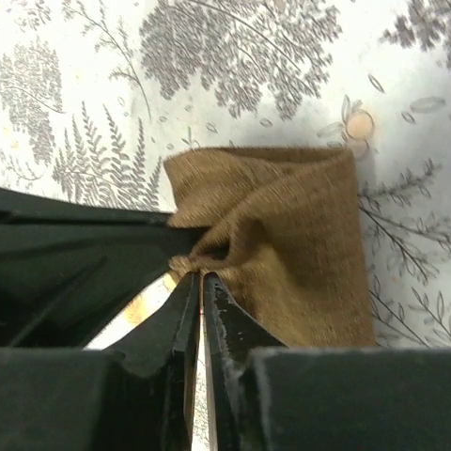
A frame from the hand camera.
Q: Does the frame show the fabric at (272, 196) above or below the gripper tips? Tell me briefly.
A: In the frame, the fabric at (272, 196) is above the gripper tips.
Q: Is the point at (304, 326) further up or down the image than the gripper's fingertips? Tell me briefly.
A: The point at (304, 326) is further down in the image.
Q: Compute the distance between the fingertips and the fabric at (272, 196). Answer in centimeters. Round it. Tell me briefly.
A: 4 centimeters from the fingertips.
